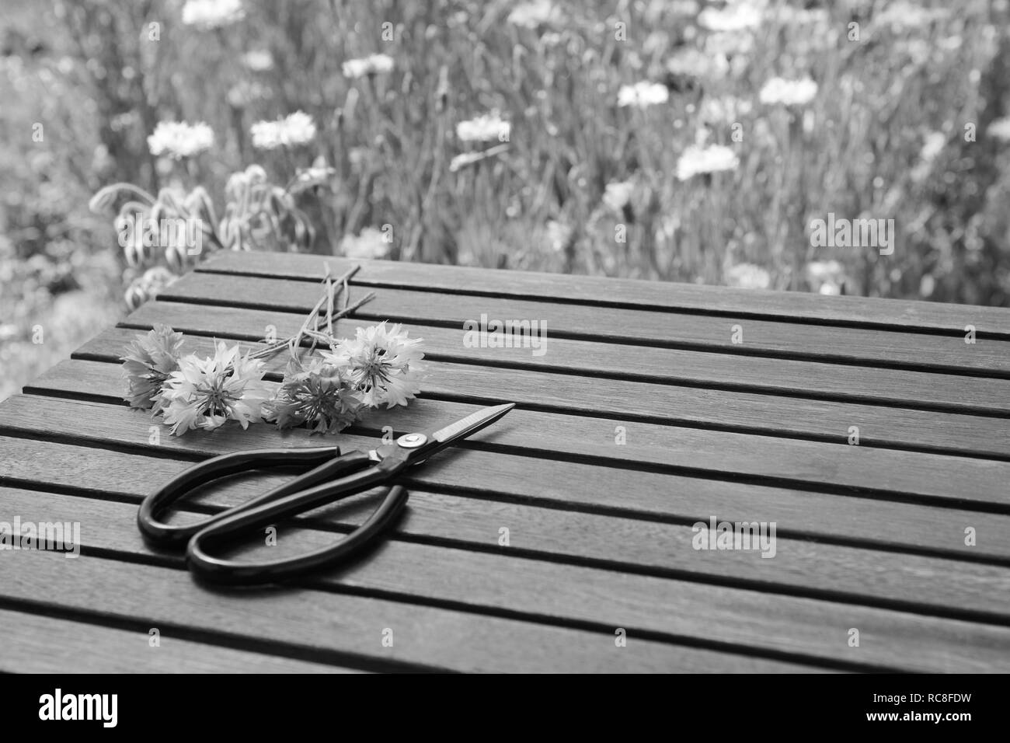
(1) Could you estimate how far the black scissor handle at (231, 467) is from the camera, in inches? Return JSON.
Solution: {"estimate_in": 26.2}
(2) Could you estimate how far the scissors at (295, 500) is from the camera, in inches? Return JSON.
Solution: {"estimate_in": 24.8}
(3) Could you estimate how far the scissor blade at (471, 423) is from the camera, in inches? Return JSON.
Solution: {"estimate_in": 27.0}
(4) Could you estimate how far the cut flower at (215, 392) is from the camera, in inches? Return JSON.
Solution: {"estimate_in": 27.6}
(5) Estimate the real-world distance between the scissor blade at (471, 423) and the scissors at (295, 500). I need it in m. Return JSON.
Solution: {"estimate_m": 0.093}
